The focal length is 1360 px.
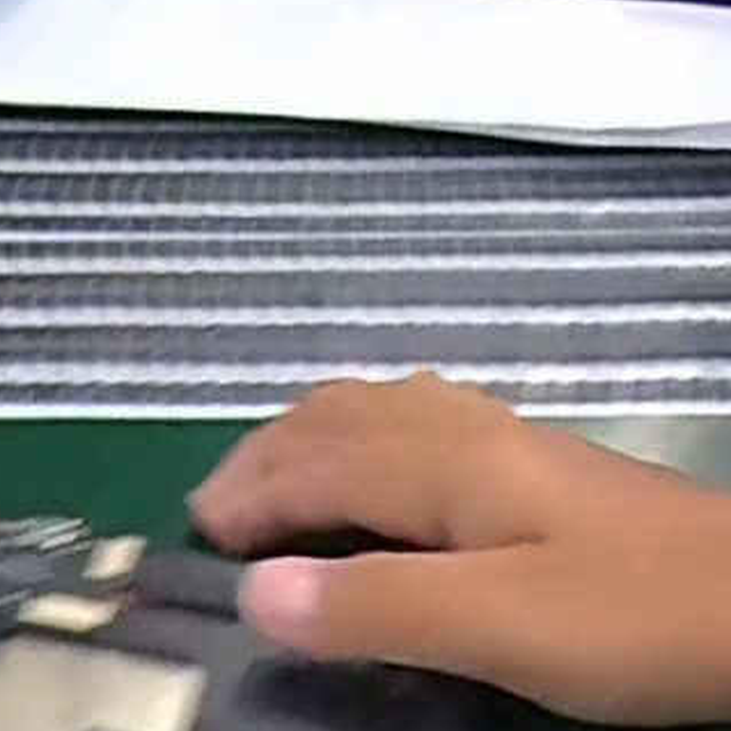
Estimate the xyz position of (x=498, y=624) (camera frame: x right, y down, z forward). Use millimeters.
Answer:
(21, 41, 216)

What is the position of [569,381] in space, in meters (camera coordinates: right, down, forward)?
(0.050, 0.004, 0.331)

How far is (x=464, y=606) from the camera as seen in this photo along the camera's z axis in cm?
21.8

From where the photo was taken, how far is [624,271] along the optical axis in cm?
36.4

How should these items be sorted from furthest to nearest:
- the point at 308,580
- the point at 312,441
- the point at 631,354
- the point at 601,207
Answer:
the point at 601,207 > the point at 631,354 > the point at 312,441 > the point at 308,580

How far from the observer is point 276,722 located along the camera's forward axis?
238mm

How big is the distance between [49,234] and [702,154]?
18.5cm

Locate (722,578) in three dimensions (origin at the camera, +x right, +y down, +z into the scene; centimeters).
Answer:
(5.8, 3.4, 22.0)

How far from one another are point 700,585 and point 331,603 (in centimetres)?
6.0

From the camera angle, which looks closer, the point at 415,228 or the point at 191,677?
the point at 191,677

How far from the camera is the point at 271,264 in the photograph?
0.364 metres

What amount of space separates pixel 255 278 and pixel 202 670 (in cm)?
13.9

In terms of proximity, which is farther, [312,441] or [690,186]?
[690,186]

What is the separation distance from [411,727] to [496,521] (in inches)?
1.60

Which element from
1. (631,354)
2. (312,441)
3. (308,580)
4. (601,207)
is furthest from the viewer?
(601,207)

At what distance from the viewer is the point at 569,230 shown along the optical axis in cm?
37.2

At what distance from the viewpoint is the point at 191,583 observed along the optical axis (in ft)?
0.856

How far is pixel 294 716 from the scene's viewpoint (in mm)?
239

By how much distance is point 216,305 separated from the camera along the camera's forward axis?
35.3cm

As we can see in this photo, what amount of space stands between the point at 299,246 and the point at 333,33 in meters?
0.131

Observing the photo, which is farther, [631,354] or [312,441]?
[631,354]

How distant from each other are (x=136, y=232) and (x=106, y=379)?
5.8cm

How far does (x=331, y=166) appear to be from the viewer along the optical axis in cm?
39.5
